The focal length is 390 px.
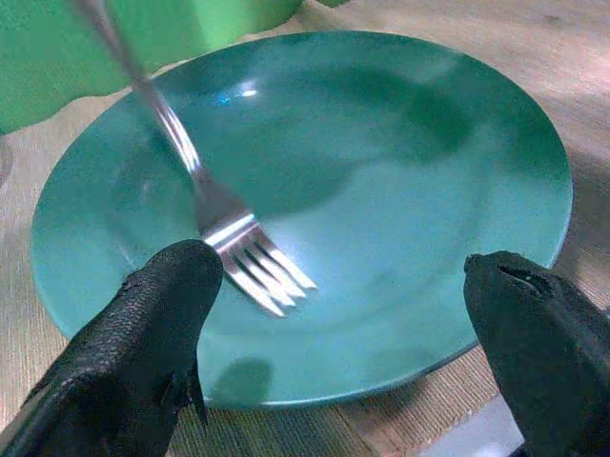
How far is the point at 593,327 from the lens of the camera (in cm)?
6.5

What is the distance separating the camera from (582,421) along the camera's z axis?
63 millimetres

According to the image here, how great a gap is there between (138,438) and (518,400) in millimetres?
73

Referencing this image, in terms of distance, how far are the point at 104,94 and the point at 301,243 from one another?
9.04 inches

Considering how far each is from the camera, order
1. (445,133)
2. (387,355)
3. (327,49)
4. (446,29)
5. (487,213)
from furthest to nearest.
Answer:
(446,29) → (327,49) → (445,133) → (487,213) → (387,355)

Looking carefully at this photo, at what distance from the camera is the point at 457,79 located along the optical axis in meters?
0.188

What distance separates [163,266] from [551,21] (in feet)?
1.007

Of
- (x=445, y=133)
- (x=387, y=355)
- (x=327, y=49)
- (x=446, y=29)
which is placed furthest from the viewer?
(x=446, y=29)

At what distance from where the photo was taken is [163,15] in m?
0.287

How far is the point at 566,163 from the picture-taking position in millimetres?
144

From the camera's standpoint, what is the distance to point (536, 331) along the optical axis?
74mm

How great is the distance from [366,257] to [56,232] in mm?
130

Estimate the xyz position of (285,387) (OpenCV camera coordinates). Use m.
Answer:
(-0.007, 0.046, 0.113)

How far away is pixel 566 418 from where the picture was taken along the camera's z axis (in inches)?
2.61

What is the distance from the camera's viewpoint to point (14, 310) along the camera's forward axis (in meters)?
0.173

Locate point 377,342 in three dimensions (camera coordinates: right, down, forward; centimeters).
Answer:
(2.2, 3.6, 12.3)

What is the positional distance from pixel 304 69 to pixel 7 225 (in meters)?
0.189

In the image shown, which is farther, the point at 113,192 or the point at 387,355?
the point at 113,192

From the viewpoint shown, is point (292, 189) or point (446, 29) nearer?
point (292, 189)

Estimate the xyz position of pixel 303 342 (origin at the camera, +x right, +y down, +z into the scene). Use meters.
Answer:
(-0.001, 0.038, 0.130)

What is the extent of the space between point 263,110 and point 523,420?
197mm

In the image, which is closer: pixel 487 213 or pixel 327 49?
pixel 487 213

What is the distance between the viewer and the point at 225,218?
7.16 inches
